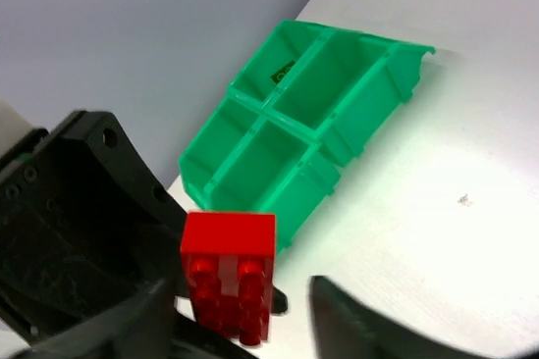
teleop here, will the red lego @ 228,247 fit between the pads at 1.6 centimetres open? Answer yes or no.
no

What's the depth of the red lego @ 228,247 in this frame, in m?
approx. 0.130 metres

